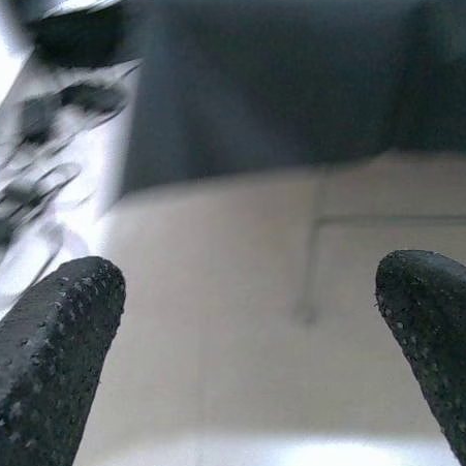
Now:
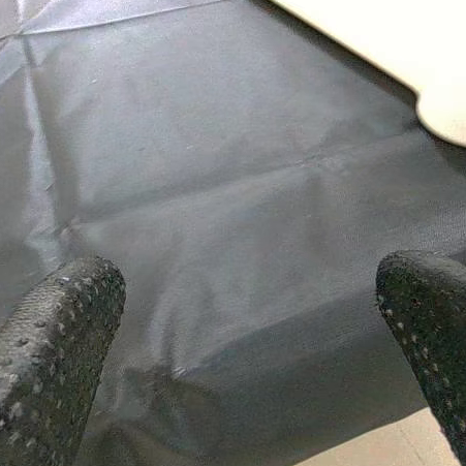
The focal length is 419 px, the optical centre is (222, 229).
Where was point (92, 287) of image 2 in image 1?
on the gripper
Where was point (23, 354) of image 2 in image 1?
on the gripper
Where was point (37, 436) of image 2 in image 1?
on the gripper
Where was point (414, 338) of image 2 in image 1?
on the gripper
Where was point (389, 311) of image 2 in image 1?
on the gripper
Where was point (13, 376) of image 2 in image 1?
on the gripper
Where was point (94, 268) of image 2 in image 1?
on the gripper
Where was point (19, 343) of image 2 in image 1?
on the gripper
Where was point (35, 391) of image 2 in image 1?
on the gripper
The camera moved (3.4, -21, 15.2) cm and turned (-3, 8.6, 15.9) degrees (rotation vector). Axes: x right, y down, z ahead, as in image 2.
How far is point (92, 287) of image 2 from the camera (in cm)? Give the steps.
Same point in image 1: it moves with the camera, so can't triangulate
Depth ≈ 8.6 cm
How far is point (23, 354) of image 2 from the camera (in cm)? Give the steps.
Same point in image 1: it moves with the camera, so can't triangulate
Depth ≈ 6.2 cm
